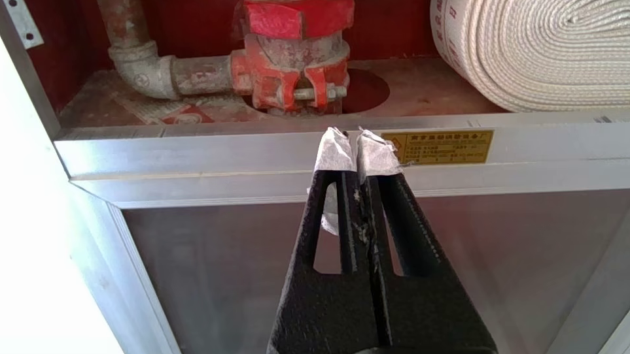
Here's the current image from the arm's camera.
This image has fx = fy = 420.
Q: distance between the valve at (293, 10) and the yellow label plate at (437, 147), in centimetres?
Answer: approximately 16.3 centimetres
Find the depth of the yellow label plate at (437, 147). Measure in centimetres.
Answer: approximately 35.3 centimetres
Give me the direct distance from the surface at (95, 174) to the surface at (356, 85). Measure in centimetres.
Answer: approximately 26.0 centimetres
